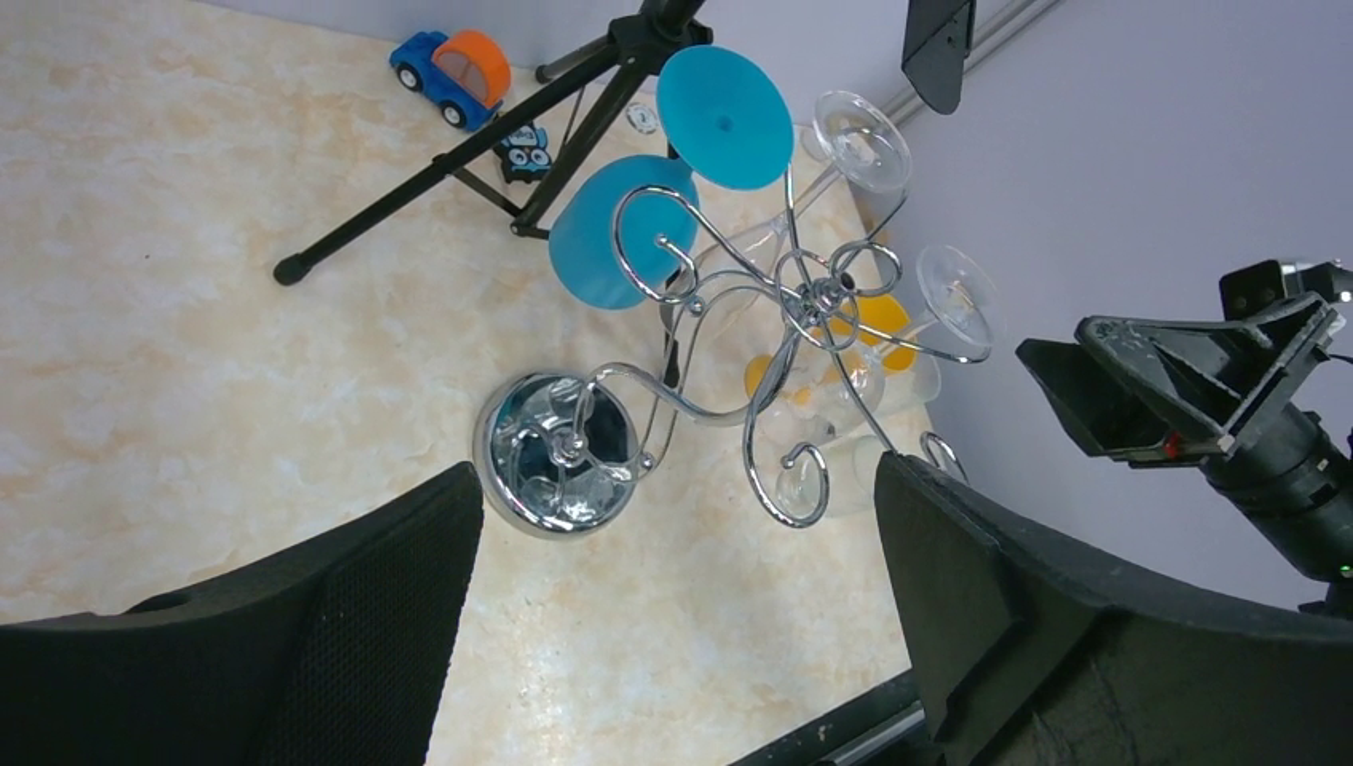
If the blue disc at pixel (x=720, y=104) tows the toy car at pixel (x=453, y=71) behind it, which way is the pair heading in the image, right or left?

Right.

First claim: the toy car at pixel (x=453, y=71) is closer to the camera than the blue disc at pixel (x=720, y=104). Second claim: the blue disc at pixel (x=720, y=104) is closer to the camera than the toy car at pixel (x=453, y=71). Which should be rejected, the first claim or the second claim?

The first claim.

To list the toy car at pixel (x=453, y=71) ahead of the blue disc at pixel (x=720, y=104) when naming things across the image from one edge to the other, which edge, right or left, do you begin at?

Left.

